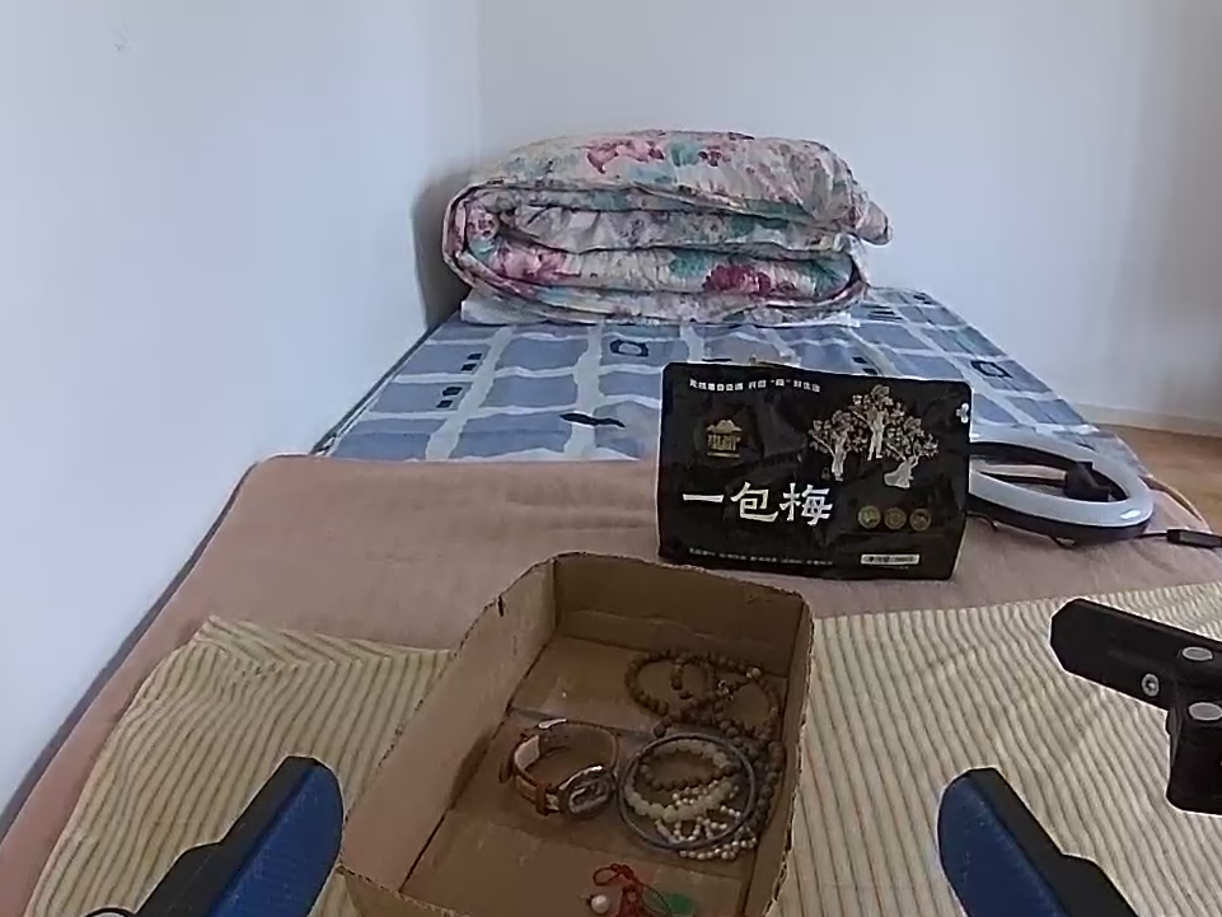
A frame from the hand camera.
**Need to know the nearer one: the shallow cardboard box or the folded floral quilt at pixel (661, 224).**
shallow cardboard box

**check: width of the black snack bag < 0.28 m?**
Yes.

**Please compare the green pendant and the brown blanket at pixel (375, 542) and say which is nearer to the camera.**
green pendant

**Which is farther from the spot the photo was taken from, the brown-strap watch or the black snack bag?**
black snack bag

